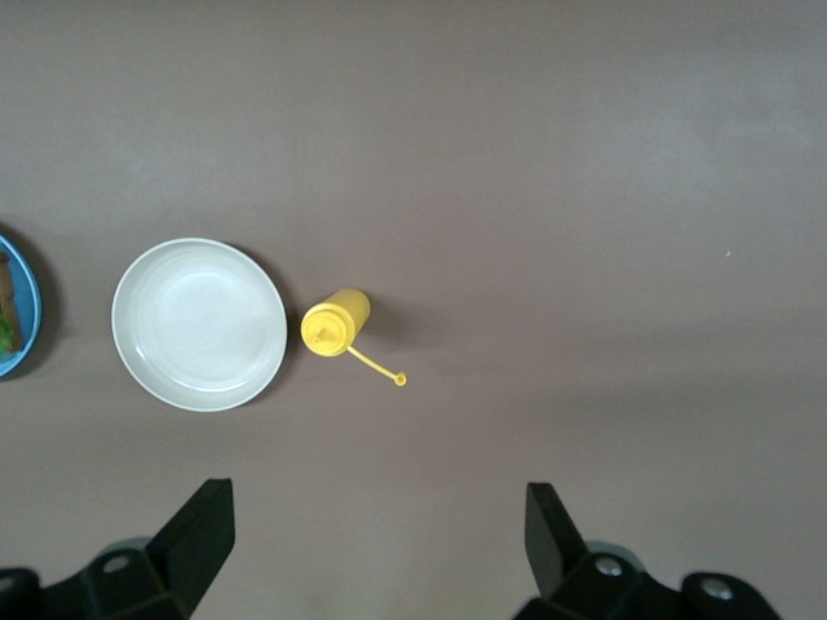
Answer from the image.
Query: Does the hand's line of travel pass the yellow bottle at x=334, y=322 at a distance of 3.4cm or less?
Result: No
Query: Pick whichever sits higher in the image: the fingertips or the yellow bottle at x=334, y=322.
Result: In the image, the yellow bottle at x=334, y=322 appears higher than the fingertips.
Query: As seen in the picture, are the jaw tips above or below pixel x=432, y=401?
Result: The jaw tips appear below pixel x=432, y=401 in the picture.
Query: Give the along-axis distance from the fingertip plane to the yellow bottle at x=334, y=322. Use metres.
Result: 0.267m or so.
